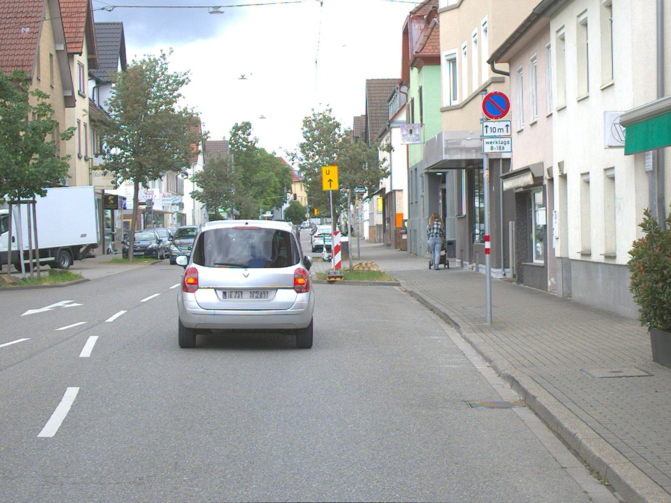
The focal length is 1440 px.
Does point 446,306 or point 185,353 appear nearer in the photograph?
point 185,353

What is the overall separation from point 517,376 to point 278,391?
2512 mm

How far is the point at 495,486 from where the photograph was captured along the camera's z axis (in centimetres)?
855

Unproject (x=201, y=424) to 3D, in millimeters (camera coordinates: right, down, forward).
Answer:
(-1021, 1311, 10933)

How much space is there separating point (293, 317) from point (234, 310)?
687 mm

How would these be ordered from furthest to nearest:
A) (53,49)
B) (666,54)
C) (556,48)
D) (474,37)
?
(53,49)
(474,37)
(556,48)
(666,54)

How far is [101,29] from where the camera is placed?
7265 cm

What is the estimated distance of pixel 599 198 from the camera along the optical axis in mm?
23559

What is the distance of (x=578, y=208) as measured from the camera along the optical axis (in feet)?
84.1

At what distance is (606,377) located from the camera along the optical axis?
13.4 m

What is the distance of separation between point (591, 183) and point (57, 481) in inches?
644

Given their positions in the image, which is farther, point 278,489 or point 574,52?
point 574,52

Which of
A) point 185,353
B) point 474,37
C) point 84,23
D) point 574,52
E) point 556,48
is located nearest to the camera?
point 185,353

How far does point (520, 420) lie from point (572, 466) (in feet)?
6.92

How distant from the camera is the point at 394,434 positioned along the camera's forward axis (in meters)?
10.6

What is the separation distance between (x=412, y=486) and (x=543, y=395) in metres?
3.97

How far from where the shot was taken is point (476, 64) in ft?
139

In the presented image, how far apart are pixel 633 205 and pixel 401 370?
6755 millimetres

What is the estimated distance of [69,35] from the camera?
63.7 m

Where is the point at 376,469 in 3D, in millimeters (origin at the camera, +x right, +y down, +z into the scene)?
(256, 1358, 9007)

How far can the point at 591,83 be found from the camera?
77.4 feet

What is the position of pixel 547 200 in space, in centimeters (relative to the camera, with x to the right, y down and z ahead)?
(460, -110, 3121)
